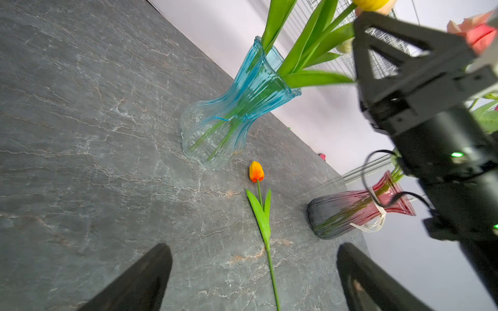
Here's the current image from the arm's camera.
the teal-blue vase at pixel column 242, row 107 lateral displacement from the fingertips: 1.2 cm left
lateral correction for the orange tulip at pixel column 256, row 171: right
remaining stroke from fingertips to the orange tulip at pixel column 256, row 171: 25.6 cm
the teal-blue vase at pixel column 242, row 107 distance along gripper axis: 18.4 cm
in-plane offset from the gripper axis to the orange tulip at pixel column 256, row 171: 1.2 cm right / 11.5 cm down
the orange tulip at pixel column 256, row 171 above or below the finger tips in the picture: above
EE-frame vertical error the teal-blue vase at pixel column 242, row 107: 3.1 cm up
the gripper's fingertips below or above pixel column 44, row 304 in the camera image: above
